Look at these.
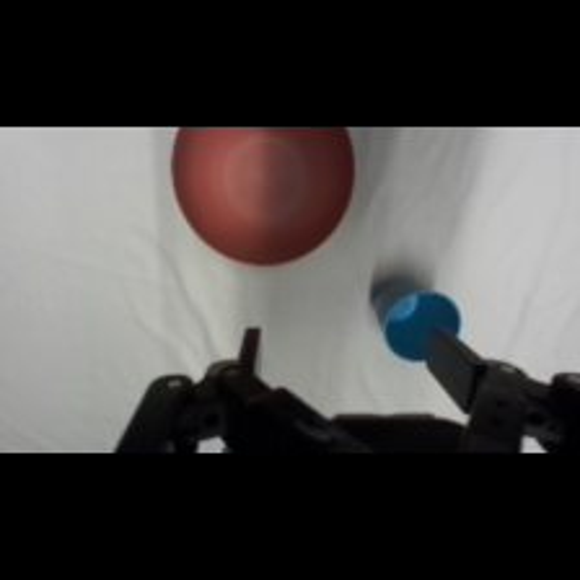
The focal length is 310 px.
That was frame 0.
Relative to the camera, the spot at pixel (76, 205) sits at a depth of thirty-seven centimetres.
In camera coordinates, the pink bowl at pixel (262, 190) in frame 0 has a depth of thirty-six centimetres.
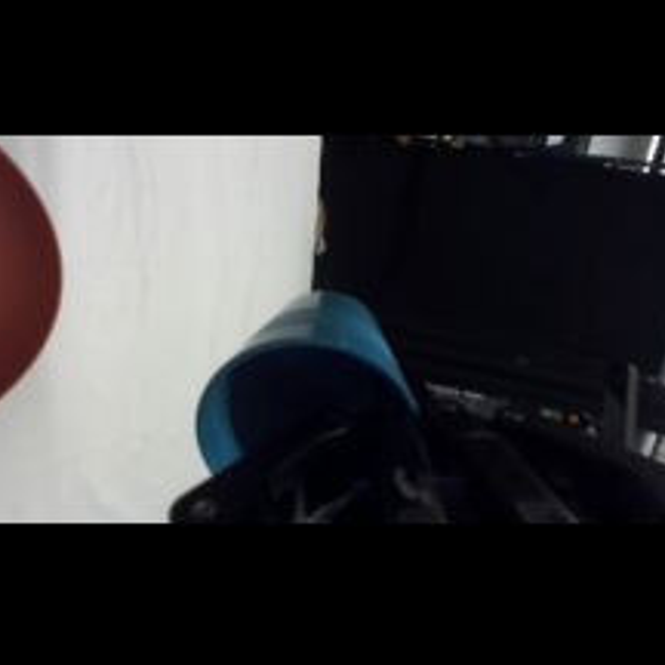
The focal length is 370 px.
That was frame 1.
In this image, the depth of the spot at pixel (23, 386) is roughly twenty-nine centimetres.
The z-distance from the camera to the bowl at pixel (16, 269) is twenty-three centimetres.
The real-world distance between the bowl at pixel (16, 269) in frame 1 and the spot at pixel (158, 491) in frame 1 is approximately thirty-one centimetres.
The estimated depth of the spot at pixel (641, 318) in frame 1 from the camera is one hundred two centimetres.
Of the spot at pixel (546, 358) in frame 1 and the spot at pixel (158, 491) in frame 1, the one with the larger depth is the spot at pixel (546, 358) in frame 1.
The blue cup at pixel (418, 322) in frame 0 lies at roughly thirty-eight centimetres from the camera.
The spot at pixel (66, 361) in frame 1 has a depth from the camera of thirty-one centimetres.
